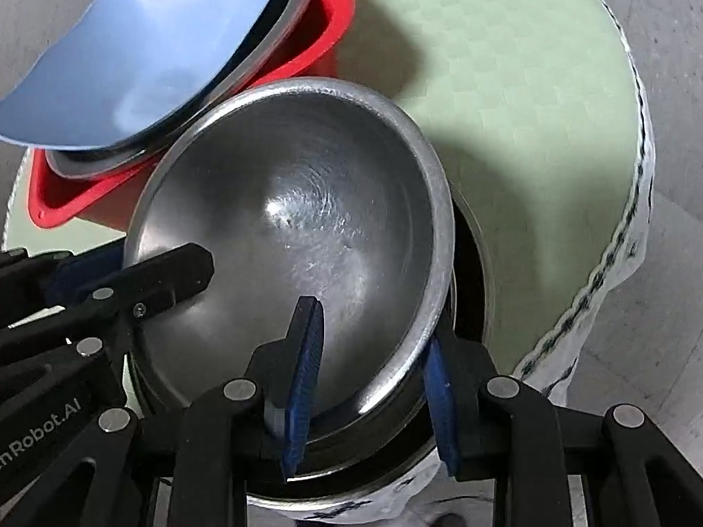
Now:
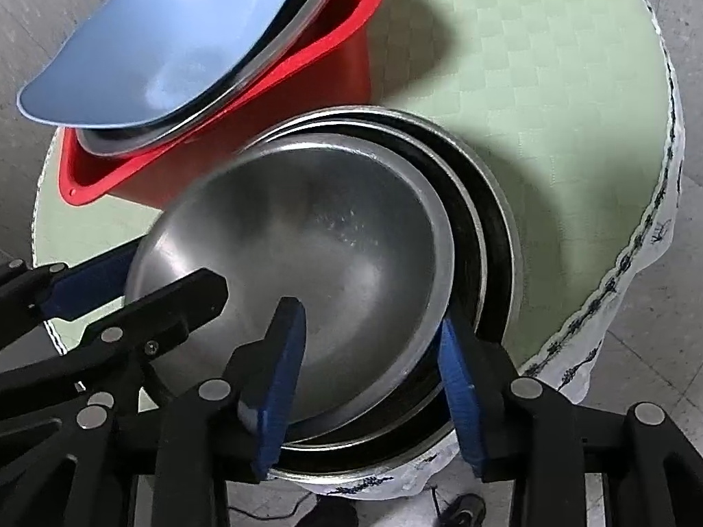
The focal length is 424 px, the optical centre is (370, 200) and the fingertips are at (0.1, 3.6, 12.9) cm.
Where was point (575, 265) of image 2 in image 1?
[546, 285]
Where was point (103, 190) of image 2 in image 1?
[72, 212]
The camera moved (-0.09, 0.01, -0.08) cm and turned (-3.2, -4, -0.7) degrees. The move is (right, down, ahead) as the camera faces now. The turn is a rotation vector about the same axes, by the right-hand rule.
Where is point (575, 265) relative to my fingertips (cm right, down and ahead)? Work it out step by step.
Same point in image 1: (546, 285)
Lens distortion: too large to triangulate
Depth by eye ≈ 18.2 cm
Right of the camera ≈ 9.7 cm
Down from the camera ≈ 3.1 cm
From the fingertips = (right, down, depth) - fingertips = (9.7, 3.1, 18.2) - (0.1, 3.6, 12.9) = (9.6, -0.5, 5.3) cm
Between the fingers? no
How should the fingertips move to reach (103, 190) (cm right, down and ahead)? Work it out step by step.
Same point in image 1: (72, 212)
Lens distortion: too large to triangulate
Depth by eye ≈ 18.7 cm
Right of the camera ≈ -13.8 cm
Down from the camera ≈ -0.6 cm
From the fingertips = (right, down, depth) - fingertips = (-13.8, -0.6, 18.7) - (0.1, 3.6, 12.9) = (-13.9, -4.2, 5.8) cm
Between the fingers? no
